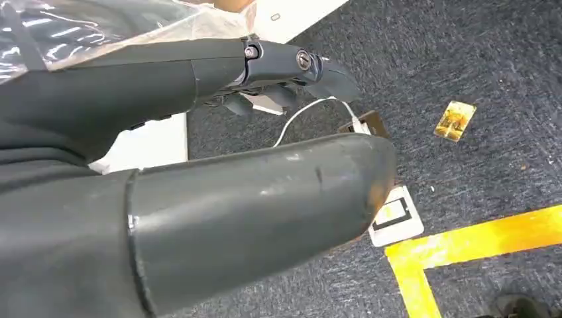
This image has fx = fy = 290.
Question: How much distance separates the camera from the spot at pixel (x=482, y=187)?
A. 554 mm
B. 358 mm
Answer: A.

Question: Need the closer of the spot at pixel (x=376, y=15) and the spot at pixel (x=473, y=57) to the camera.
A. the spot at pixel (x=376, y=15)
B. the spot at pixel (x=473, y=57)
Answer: B.

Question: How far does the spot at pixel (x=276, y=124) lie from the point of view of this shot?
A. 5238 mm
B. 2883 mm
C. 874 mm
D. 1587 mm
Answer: C.

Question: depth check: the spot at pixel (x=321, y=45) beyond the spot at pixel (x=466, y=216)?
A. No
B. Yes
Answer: B.

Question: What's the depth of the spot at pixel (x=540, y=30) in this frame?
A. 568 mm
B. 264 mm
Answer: A.

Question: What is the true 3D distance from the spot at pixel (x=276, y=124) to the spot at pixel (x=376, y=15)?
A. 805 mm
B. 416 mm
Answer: B.

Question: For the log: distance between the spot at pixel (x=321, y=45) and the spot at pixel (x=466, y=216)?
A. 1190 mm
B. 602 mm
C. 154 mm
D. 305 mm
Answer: B.

